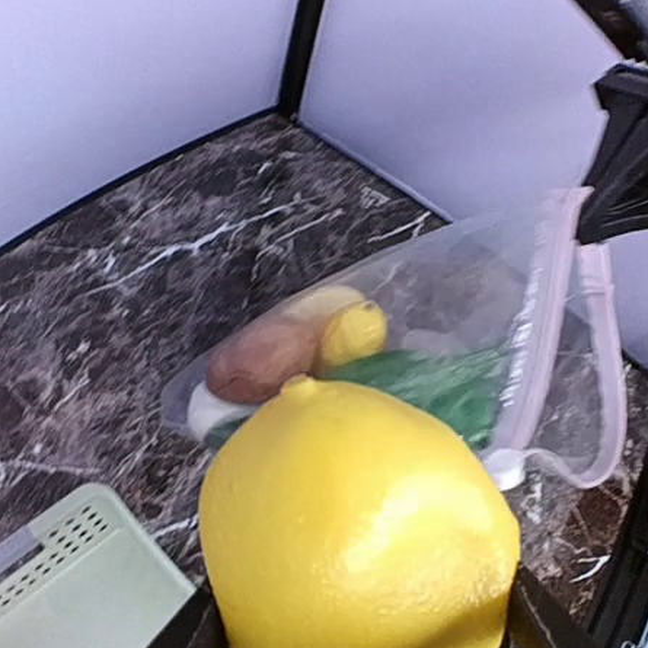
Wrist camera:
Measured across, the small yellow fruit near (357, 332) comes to 0.05 m.
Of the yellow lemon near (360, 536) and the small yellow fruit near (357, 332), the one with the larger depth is the small yellow fruit.
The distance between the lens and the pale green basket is 0.30 m.
